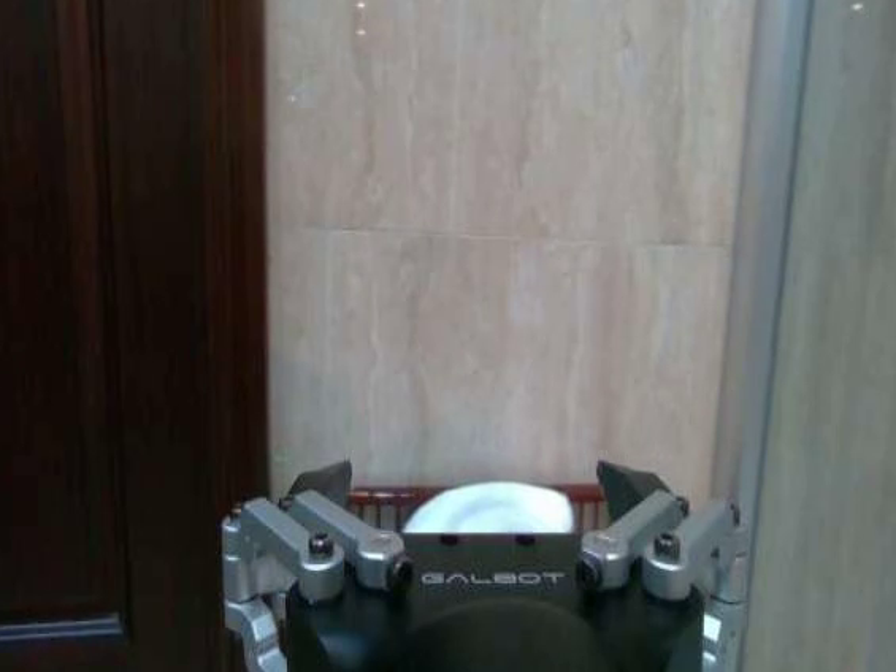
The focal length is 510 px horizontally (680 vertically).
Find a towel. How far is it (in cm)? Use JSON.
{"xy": [486, 512], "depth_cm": 48.0}
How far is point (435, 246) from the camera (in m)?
0.509
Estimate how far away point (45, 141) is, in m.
0.538
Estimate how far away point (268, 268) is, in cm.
48.7
